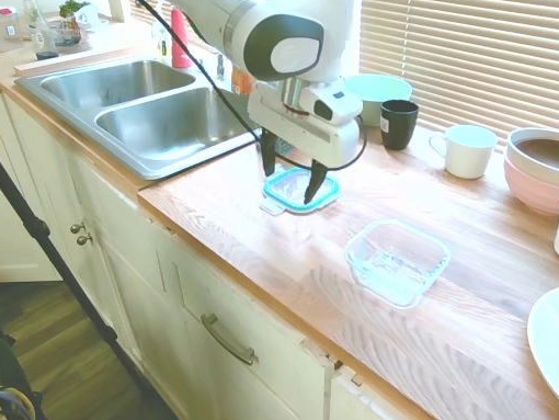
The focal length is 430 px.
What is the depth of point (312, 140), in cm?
64.1
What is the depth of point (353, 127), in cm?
61.5
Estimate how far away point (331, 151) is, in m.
0.624
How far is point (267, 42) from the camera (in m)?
0.486
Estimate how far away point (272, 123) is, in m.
0.685
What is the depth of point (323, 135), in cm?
62.6
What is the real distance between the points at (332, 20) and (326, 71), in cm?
7.1
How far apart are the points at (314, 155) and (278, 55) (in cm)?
19.1
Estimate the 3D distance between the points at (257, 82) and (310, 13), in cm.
18.7
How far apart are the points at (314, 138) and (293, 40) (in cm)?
17.6
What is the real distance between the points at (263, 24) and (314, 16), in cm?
7.3
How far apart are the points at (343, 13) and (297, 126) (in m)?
0.182
